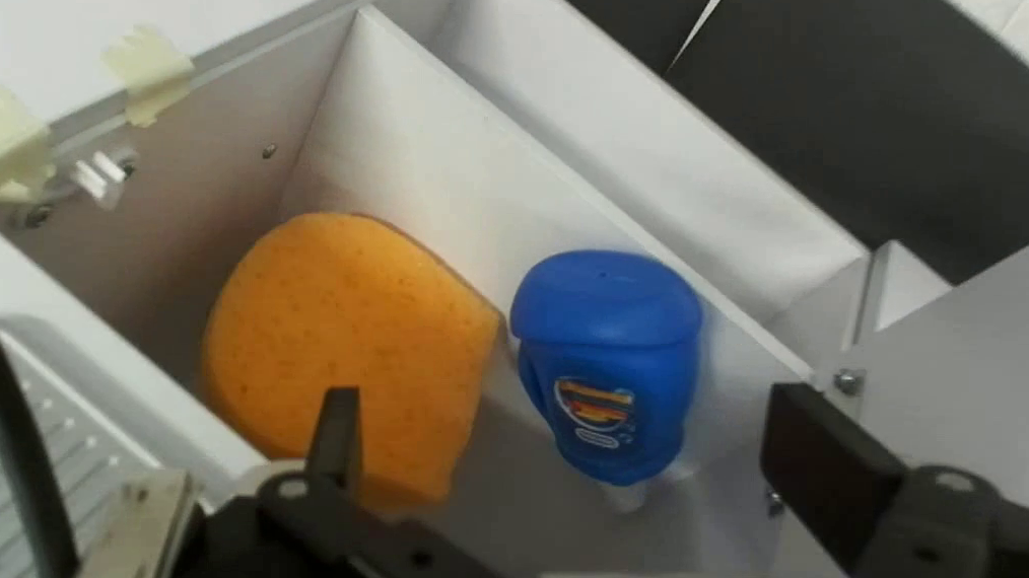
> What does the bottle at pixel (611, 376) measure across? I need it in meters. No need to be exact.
approximately 0.07 meters
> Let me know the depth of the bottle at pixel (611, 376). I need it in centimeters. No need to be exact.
approximately 26 centimeters
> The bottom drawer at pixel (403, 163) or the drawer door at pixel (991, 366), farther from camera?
the bottom drawer
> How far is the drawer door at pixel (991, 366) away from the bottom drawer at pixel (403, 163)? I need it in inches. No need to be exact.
approximately 9 inches
